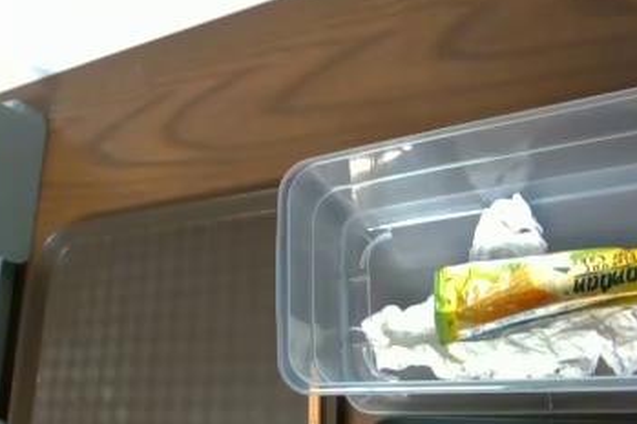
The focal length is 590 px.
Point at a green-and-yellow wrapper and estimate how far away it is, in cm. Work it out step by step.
Location: (572, 284)
Endpoints: (562, 252), (571, 312)
Size in the image = √((571 - 562)² + (312 - 252)²) = 61 px
True size ≈ 3.3 cm
Depth = focal length × true size / size in the image = 590 × 3.3 / 61 = 31.9 cm
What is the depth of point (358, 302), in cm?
39.0
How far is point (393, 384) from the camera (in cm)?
32.1
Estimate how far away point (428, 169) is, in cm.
34.9
